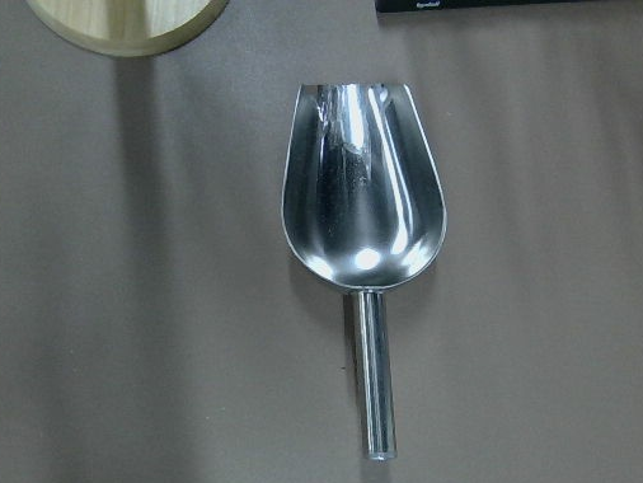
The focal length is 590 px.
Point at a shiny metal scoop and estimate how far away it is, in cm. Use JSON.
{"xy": [364, 215], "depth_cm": 35.6}
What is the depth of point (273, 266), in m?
0.38
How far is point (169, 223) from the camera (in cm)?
37.6
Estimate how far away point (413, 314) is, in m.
0.38
